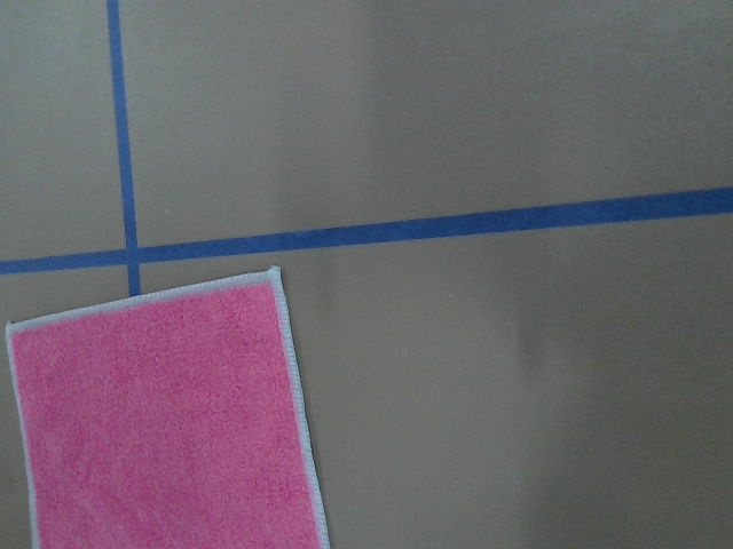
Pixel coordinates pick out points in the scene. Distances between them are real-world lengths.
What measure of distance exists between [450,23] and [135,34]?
7.97 inches

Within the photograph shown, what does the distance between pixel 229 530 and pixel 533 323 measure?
21.1 cm

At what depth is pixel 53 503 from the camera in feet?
1.204

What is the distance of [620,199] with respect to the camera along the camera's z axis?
22.0 cm

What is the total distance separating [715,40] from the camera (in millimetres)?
205

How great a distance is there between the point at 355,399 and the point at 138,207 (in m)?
0.183

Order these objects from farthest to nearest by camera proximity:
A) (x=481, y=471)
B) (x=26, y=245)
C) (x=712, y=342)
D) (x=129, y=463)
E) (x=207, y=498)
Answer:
(x=26, y=245), (x=129, y=463), (x=207, y=498), (x=481, y=471), (x=712, y=342)

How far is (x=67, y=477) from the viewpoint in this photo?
1.180 ft

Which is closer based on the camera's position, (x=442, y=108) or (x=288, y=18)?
(x=442, y=108)

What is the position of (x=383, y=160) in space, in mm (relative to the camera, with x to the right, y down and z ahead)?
(8, -56, 263)

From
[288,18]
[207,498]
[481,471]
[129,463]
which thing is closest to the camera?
[481,471]

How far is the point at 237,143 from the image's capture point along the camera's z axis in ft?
0.980

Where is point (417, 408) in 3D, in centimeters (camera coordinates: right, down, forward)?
(2.5, 6.7, 25.9)

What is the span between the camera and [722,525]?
20.8 centimetres

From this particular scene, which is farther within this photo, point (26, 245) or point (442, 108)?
point (26, 245)

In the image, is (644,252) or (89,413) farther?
(89,413)

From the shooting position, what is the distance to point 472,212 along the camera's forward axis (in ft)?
0.806

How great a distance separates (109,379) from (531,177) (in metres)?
0.286

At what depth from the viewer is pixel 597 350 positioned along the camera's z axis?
0.226m

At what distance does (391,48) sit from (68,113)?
0.233 metres

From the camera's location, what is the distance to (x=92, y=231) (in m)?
0.348

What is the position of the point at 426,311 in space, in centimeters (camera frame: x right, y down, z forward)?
(2.9, 1.9, 25.6)
